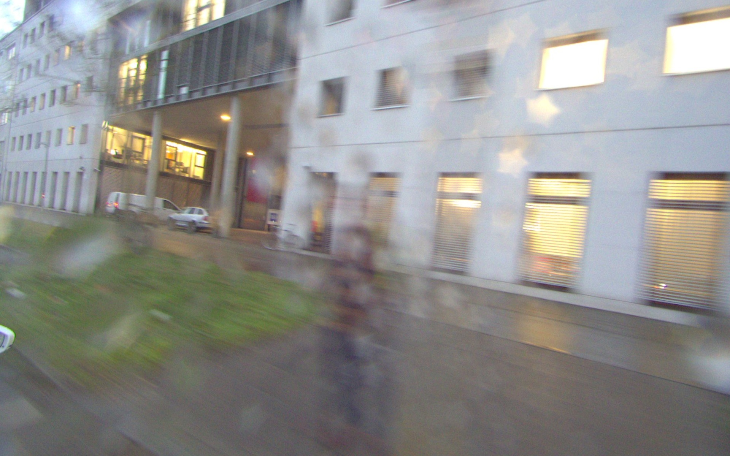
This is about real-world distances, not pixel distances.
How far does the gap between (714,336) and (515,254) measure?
419cm

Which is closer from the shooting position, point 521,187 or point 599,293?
point 599,293

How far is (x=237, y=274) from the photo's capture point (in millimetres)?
7894

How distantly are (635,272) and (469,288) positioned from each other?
377 cm

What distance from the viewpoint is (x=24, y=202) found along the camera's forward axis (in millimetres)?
36296

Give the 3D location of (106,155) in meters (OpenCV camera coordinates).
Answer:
(-19.80, -6.08, 28.52)

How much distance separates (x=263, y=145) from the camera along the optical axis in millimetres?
30619

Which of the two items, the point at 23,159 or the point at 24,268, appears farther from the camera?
the point at 23,159

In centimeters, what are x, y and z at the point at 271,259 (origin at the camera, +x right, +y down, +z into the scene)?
(-308, 67, 1217)

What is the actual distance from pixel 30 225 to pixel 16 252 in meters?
7.36

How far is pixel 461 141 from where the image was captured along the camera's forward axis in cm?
216

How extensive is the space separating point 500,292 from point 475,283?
74 centimetres

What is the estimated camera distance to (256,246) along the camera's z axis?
15.2 m

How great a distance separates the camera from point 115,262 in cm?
813

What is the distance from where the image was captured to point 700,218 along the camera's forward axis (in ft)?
26.9

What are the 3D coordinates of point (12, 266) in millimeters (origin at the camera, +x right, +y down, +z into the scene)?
(-6948, 536, 7365)

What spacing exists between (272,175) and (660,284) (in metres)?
37.9

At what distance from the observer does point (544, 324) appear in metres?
6.68

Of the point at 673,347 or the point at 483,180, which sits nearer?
the point at 673,347

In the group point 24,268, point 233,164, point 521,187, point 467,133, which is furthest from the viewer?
point 233,164

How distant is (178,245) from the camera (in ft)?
42.8

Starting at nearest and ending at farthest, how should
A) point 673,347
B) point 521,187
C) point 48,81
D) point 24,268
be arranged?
point 673,347, point 24,268, point 48,81, point 521,187

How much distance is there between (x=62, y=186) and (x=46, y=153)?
5.44 m
